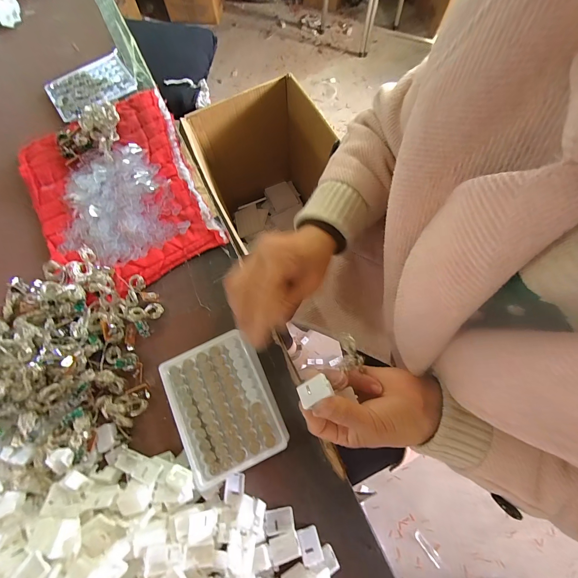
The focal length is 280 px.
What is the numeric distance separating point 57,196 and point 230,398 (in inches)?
14.92

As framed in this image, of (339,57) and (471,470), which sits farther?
(339,57)

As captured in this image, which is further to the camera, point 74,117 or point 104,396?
point 74,117

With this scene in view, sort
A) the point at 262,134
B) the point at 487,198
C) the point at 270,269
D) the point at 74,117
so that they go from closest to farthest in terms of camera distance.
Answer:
the point at 487,198 < the point at 270,269 < the point at 74,117 < the point at 262,134

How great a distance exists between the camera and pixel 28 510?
0.27 m

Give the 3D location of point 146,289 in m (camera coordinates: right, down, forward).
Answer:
(-0.183, 0.000, 0.362)

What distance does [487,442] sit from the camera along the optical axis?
243 mm

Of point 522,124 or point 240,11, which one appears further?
point 240,11

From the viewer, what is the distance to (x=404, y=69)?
1.47 metres

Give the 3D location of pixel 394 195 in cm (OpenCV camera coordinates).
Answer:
(8.5, -7.5, 22.7)

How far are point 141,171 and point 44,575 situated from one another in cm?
43.5

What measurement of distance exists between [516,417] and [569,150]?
0.556ft

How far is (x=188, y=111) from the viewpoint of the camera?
2.479 ft

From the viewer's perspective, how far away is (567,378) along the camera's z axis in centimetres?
16.2

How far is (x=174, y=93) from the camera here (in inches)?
29.98

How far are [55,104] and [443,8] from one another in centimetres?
171.4

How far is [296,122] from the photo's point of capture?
0.91 meters

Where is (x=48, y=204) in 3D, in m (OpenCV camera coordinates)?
(-0.341, -0.120, 0.399)

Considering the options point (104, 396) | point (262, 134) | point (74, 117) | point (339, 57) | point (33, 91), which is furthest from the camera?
point (339, 57)

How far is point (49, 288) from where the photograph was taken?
0.32m

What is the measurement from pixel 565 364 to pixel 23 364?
1.505ft

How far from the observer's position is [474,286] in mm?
178

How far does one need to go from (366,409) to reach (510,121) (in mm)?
223
